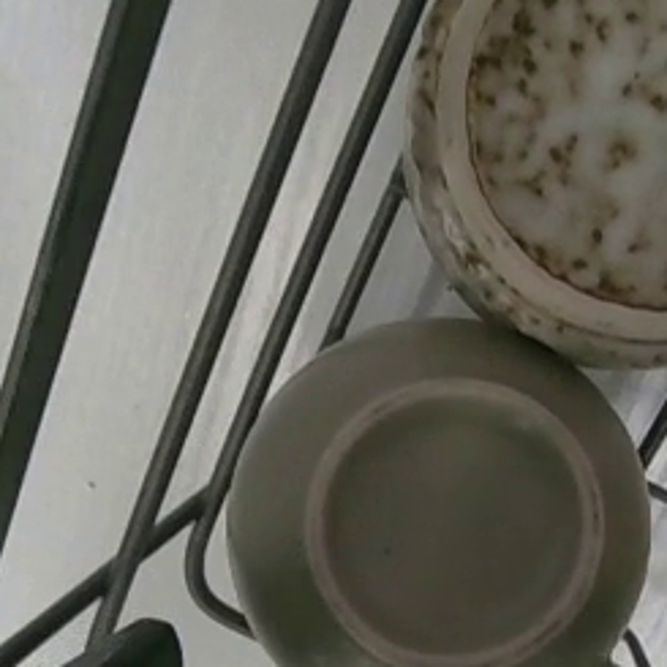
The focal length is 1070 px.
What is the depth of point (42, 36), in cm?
20.1
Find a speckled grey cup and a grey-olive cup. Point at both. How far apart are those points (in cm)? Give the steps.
Speckled grey cup: at (662, 91), depth ≈ 14.1 cm
Grey-olive cup: at (431, 524), depth ≈ 14.8 cm
Difference across the image ≈ 6.5 cm
Depth difference = 14.8 - 14.1 = 0.7 cm
Distance = √(difference across the image² + depth difference²) = √(6.5² + 0.7²) = 6.5 cm
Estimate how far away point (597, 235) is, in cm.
14.5
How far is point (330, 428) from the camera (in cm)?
14.8
